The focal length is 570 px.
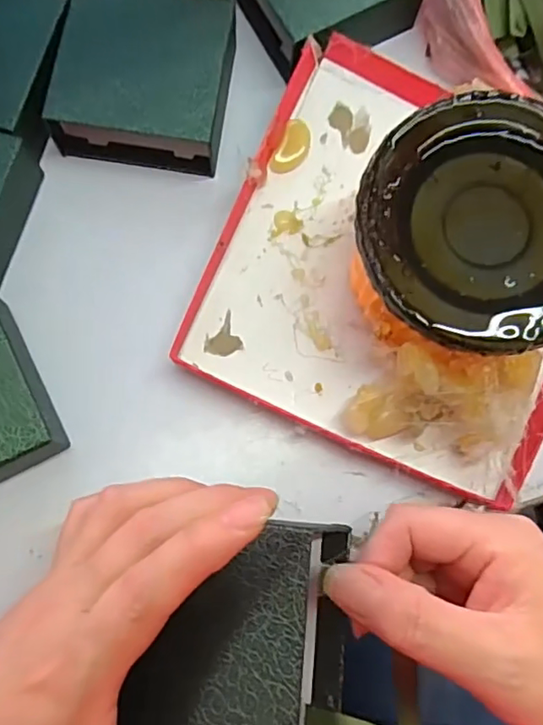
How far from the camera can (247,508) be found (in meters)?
0.178

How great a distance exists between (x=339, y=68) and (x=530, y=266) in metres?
0.167

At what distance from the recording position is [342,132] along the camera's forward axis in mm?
340

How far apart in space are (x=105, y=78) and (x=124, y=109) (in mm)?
23

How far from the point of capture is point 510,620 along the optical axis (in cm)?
19.3

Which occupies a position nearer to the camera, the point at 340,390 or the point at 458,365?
the point at 458,365

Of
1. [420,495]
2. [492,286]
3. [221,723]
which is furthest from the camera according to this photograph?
[420,495]

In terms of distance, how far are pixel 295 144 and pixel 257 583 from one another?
0.241 metres

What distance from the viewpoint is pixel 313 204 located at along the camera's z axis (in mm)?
333

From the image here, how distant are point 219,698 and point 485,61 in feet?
1.164

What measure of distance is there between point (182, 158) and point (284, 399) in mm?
157

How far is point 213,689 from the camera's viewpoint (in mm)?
196

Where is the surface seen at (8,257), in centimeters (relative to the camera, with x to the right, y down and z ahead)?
(-15.0, -5.9, 32.4)

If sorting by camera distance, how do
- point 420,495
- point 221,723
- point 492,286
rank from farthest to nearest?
1. point 420,495
2. point 492,286
3. point 221,723

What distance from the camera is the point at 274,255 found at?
0.328 metres

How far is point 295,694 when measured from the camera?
0.179m

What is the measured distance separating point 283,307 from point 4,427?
159 millimetres

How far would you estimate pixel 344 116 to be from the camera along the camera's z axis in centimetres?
34.1

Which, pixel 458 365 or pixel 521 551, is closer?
pixel 521 551

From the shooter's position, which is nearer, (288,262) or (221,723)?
(221,723)

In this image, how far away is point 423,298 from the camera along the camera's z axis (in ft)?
0.831

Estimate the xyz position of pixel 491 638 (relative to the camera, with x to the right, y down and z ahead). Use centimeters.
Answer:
(7.3, 9.2, 18.9)

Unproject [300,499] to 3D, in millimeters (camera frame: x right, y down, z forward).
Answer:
(15, 75, 309)
